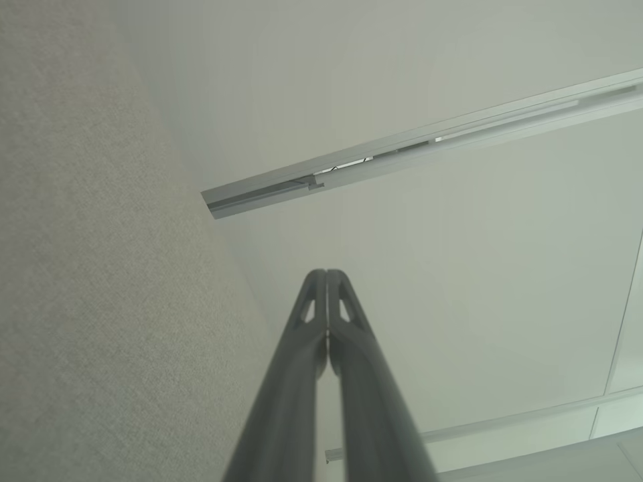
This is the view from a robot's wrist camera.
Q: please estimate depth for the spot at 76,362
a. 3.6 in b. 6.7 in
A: b.
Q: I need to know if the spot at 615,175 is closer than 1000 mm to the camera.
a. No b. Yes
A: b.
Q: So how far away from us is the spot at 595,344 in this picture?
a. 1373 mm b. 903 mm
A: b.
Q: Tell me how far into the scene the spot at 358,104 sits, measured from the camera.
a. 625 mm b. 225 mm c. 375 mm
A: a.
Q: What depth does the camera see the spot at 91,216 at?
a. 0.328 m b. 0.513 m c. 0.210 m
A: c.
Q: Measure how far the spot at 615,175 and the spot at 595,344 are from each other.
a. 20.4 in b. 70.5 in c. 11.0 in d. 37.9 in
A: a.
